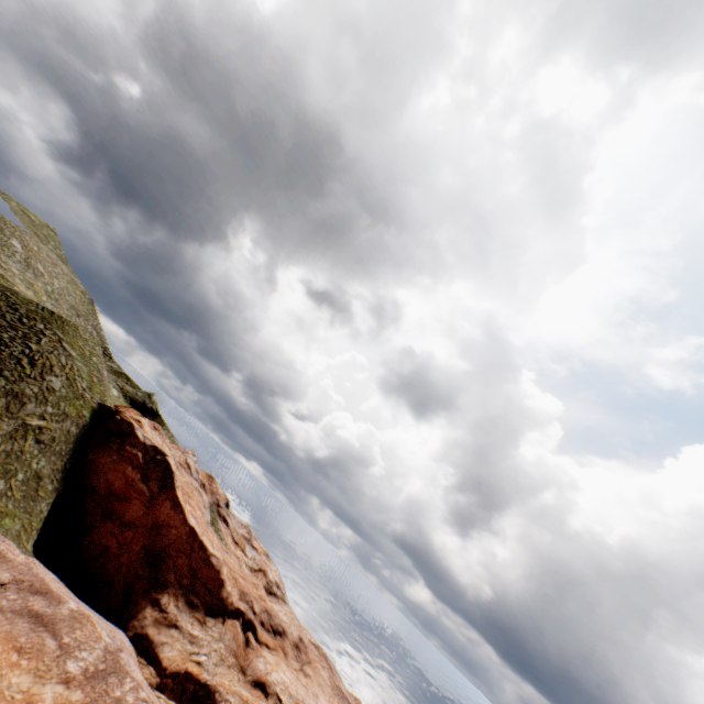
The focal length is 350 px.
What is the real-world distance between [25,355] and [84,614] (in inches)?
906

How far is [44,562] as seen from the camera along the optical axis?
25.8 metres

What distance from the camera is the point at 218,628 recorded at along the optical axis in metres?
33.1

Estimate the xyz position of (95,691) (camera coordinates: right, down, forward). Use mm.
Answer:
(-12564, 16600, 17219)

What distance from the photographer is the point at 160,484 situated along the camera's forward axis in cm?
3488

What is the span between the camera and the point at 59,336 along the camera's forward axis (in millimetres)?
36344

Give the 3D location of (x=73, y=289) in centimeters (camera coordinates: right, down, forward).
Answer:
(-5233, -1166, 6606)

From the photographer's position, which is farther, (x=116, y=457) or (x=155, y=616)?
(x=116, y=457)

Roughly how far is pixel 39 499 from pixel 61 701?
16.9m

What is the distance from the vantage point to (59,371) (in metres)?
33.6

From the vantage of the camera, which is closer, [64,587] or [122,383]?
[64,587]

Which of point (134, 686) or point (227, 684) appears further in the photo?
point (227, 684)

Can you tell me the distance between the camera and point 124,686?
18344 millimetres

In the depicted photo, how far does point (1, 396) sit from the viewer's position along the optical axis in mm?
27828

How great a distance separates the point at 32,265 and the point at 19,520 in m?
47.0

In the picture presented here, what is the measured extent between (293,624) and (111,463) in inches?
1181

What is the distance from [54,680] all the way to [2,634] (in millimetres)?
3273

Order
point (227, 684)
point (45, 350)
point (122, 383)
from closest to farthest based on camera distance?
1. point (227, 684)
2. point (45, 350)
3. point (122, 383)

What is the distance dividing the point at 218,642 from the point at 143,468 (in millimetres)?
17528

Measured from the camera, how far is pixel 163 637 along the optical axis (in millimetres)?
28156

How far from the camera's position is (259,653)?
34.8 meters

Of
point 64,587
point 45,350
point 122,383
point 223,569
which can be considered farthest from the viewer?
point 122,383

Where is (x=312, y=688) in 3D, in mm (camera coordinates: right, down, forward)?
(-4198, 36129, 37844)
